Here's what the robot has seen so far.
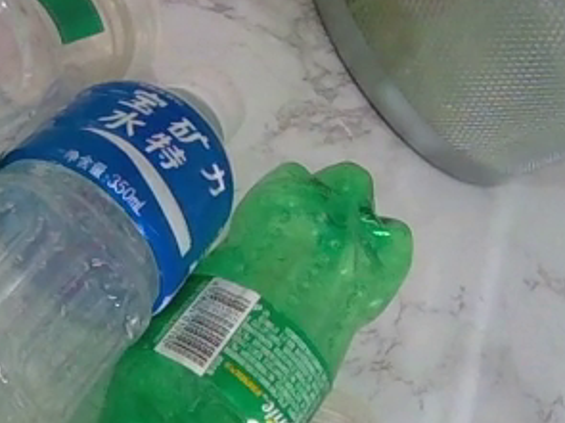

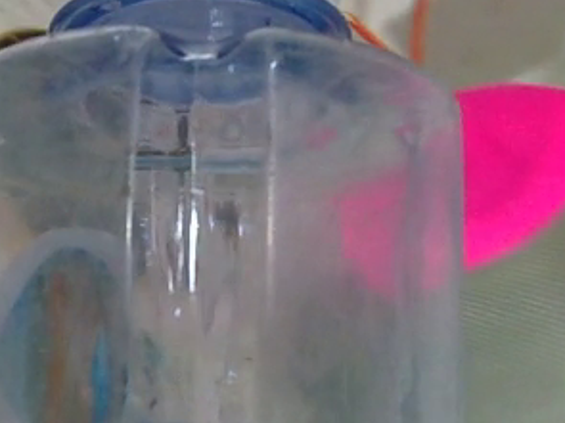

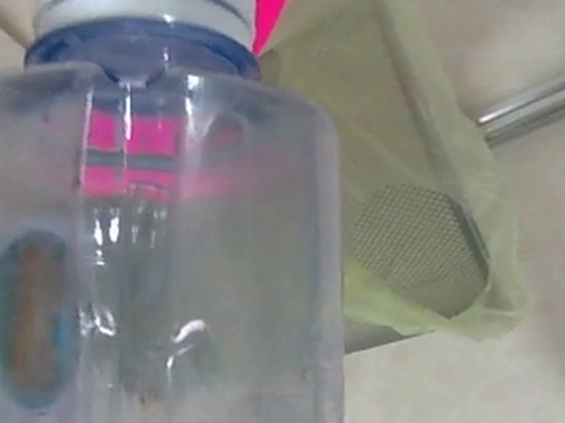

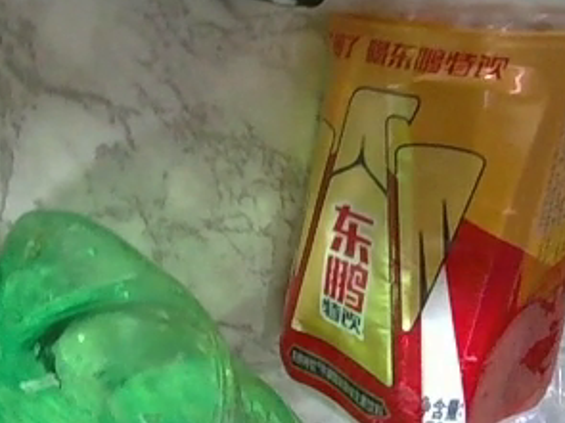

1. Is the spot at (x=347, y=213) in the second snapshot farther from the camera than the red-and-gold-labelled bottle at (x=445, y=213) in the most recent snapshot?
no
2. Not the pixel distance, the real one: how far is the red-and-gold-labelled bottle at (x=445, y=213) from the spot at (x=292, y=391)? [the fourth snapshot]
3.3 inches
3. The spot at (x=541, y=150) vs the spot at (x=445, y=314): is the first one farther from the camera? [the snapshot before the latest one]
yes
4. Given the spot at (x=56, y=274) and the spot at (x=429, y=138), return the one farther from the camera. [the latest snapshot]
the spot at (x=429, y=138)
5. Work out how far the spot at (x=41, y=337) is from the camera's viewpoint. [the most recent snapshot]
4.2 inches
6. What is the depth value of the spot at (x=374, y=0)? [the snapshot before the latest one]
18.9 inches
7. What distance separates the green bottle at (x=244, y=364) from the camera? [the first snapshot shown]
8.2 inches
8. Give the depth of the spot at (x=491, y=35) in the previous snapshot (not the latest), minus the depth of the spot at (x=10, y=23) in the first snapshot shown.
22.0 inches
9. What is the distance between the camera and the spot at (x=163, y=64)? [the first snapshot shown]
12.4 inches
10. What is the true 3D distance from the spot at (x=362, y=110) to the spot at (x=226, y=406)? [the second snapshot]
1.4 inches
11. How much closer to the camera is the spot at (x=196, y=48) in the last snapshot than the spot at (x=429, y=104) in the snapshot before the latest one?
10.6 inches
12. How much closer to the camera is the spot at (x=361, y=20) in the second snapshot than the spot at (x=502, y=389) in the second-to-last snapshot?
7.7 inches
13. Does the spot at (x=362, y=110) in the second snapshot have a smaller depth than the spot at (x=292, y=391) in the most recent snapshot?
yes
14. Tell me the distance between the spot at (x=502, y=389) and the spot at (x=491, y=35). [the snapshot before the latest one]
13.3 inches
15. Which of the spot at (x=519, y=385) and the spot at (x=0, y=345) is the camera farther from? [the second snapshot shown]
the spot at (x=519, y=385)
